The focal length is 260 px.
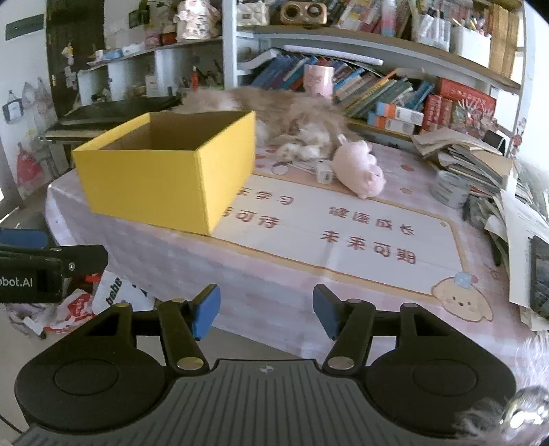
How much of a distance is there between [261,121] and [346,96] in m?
0.36

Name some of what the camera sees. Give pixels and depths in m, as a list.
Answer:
- yellow cardboard box [165,172]: 0.287 m
- pink plush toy [360,170]: 0.400 m
- fluffy cat [292,117]: 0.569 m
- pink-checked tablecloth [261,285]: 0.291 m
- small white charger [324,173]: 0.451 m
- desk mat [343,226]: 0.360 m

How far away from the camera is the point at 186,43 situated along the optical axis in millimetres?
788

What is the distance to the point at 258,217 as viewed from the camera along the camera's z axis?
373 mm

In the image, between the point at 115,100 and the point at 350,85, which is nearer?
the point at 350,85

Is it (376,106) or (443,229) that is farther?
(376,106)

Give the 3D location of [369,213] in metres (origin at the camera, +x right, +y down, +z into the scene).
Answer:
(0.168, -0.023, 0.389)

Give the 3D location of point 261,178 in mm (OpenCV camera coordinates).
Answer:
(-7, -91, 468)

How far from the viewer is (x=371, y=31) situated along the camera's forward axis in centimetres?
56.1

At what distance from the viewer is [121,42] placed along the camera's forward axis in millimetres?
1072

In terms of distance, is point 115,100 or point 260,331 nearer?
point 260,331

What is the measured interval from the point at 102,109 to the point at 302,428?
56.80 inches

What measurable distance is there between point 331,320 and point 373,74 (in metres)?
0.83

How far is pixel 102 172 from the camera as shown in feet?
1.03

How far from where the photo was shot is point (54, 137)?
0.91 metres

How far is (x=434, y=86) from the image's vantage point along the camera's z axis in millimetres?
616

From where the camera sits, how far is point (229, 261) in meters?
0.30

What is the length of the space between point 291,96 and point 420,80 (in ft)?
1.55
